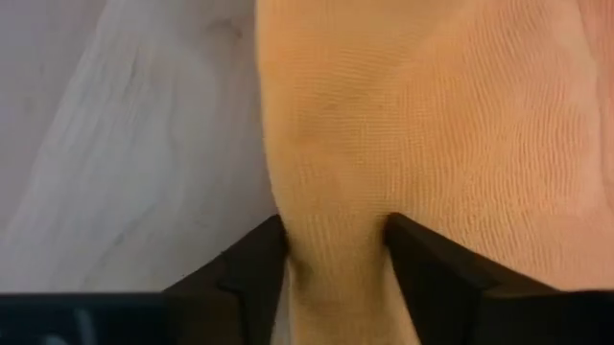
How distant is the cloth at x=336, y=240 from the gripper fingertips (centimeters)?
1.5 centimeters

